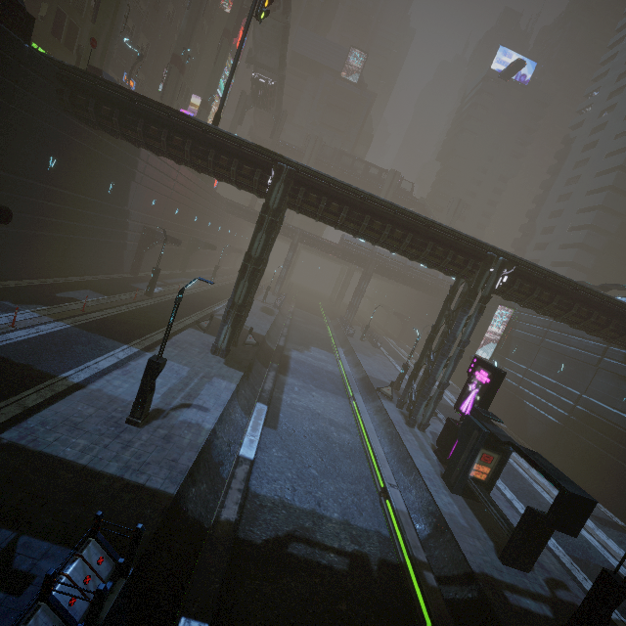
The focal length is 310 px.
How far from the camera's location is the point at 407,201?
210 feet

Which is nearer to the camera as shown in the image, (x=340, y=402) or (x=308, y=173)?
(x=308, y=173)

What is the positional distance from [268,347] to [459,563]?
20047 mm

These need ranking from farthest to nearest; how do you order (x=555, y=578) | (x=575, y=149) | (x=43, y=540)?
(x=575, y=149)
(x=555, y=578)
(x=43, y=540)

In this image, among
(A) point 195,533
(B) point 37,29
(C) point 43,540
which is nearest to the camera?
(C) point 43,540

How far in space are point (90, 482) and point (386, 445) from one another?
1488 cm

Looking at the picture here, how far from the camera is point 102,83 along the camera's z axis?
16578mm

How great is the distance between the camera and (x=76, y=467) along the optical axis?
8.52 meters

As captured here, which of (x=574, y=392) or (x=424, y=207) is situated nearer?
(x=574, y=392)

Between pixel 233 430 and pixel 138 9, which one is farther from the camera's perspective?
pixel 138 9

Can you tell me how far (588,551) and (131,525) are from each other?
63.4 ft

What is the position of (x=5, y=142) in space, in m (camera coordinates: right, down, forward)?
(-15.13, -8.39, 15.39)

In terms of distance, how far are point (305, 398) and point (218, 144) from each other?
53.2 feet

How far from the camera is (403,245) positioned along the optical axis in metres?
18.4

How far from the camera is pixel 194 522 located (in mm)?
9250

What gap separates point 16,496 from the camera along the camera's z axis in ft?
23.7

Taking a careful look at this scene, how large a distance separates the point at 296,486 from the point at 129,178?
25993 millimetres

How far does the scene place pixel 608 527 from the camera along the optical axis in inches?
695

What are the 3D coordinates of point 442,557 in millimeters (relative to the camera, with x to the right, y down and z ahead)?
(4742, 8930, 11453)

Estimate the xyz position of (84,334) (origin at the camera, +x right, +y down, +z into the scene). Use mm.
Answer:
(-11470, 1056, 15719)

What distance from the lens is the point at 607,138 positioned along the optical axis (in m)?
50.2

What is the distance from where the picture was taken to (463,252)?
60.4 ft

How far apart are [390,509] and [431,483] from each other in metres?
2.82
